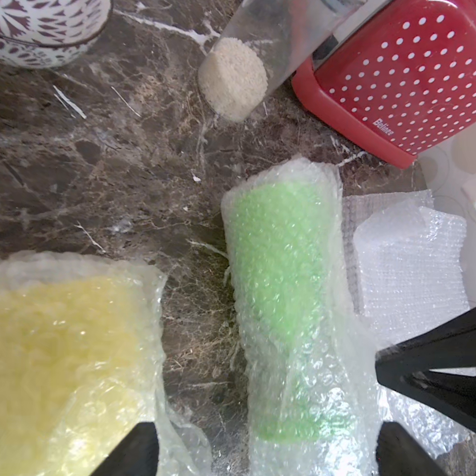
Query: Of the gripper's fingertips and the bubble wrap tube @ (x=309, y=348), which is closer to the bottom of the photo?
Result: the gripper's fingertips
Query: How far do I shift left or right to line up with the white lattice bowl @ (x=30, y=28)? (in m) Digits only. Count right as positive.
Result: -0.156
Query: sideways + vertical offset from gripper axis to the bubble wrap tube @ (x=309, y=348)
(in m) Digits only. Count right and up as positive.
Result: [0.027, -0.045]
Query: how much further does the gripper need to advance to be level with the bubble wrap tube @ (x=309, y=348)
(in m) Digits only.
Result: 0.090
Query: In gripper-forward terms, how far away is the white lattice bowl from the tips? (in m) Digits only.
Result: 0.186
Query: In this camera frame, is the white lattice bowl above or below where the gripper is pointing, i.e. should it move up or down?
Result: up
